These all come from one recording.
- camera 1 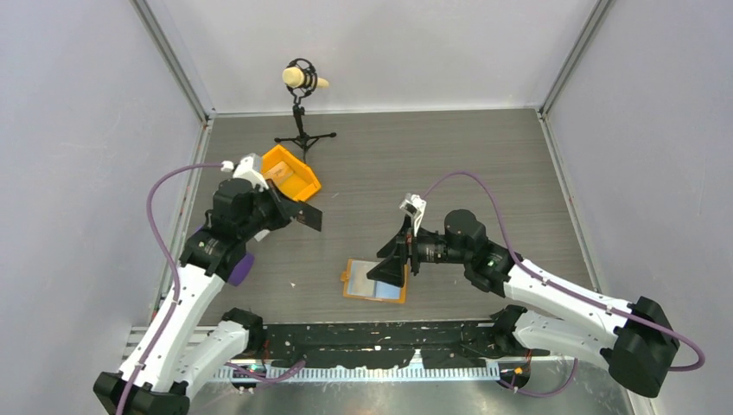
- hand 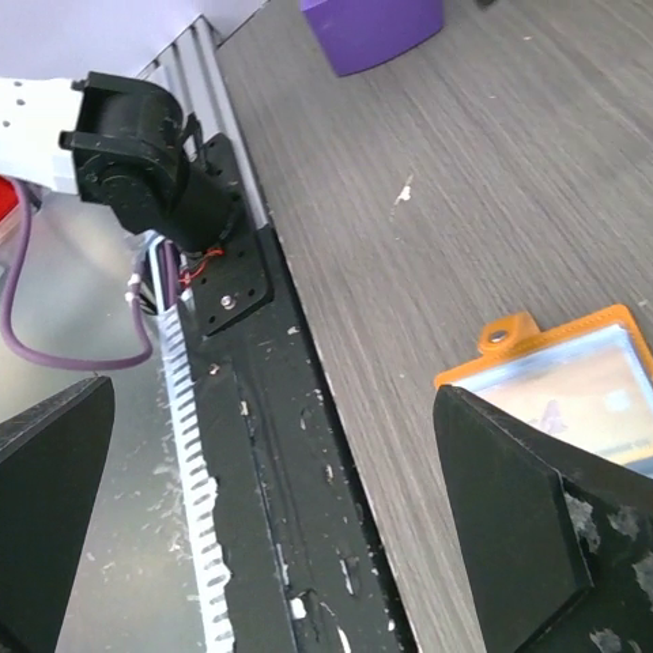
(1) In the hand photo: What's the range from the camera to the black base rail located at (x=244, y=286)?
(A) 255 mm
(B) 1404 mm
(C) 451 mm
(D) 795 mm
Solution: C
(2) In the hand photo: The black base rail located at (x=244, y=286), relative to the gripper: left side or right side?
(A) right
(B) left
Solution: B
